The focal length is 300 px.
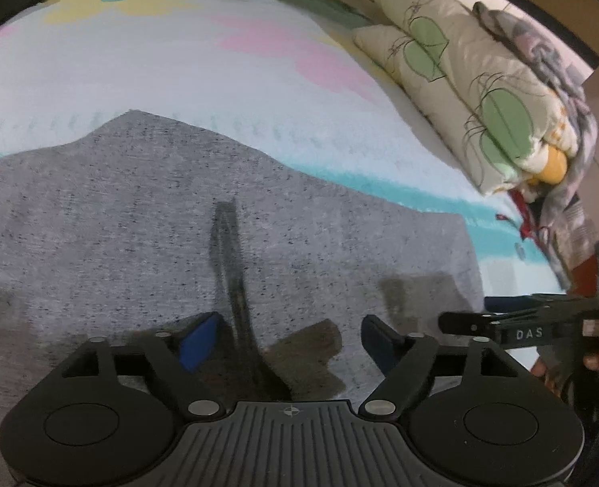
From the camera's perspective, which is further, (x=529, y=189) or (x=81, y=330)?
(x=529, y=189)

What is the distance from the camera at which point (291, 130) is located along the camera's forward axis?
0.277 m

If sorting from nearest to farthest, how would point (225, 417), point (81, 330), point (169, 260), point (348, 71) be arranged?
point (225, 417) < point (81, 330) < point (169, 260) < point (348, 71)

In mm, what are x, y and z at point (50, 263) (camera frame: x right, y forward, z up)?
(-122, 109, -8)

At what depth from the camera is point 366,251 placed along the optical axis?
0.714 ft

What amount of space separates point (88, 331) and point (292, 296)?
0.112 meters

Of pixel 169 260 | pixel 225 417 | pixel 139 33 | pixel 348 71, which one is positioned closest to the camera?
pixel 225 417

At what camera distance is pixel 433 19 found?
1.441 feet

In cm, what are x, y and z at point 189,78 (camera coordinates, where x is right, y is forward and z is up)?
(-11.0, 25.6, 16.8)

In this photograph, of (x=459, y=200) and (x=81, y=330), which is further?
(x=459, y=200)

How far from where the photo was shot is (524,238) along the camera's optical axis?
0.516 meters

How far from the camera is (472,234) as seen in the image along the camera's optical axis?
0.364 metres

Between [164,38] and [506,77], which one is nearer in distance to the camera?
[164,38]

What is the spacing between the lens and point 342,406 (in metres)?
0.062

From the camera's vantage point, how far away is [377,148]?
1.137 ft

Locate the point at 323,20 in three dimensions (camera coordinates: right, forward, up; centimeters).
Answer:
(7.6, 69.3, 65.1)

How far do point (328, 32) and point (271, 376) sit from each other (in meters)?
0.779

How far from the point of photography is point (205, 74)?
272mm

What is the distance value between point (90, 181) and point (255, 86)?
22.2 cm

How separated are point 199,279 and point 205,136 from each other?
10.8cm

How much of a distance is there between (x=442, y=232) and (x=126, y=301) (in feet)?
0.904

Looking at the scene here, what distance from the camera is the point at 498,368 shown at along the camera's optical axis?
7.2 cm

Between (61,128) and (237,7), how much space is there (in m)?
0.512
